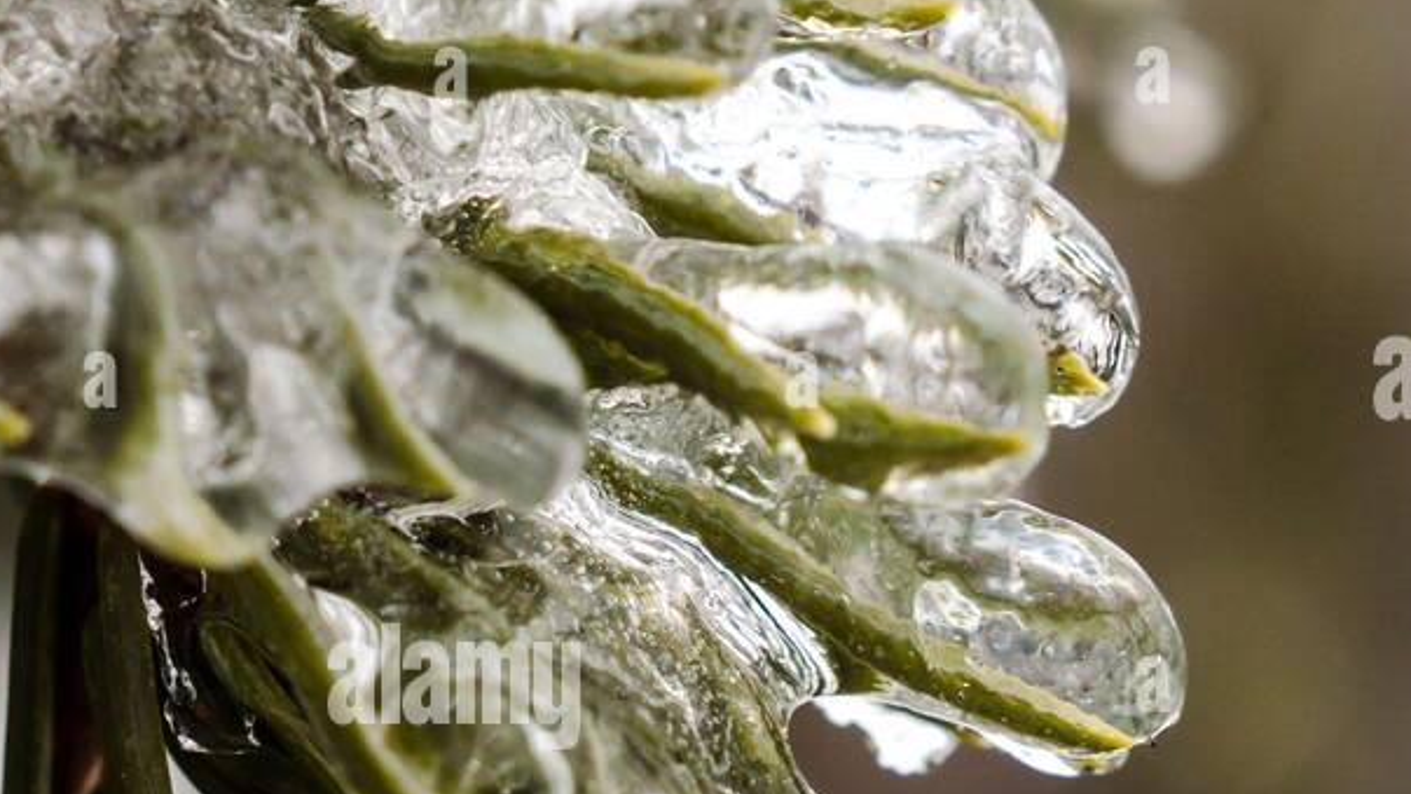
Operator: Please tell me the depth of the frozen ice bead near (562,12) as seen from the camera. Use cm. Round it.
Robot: 12
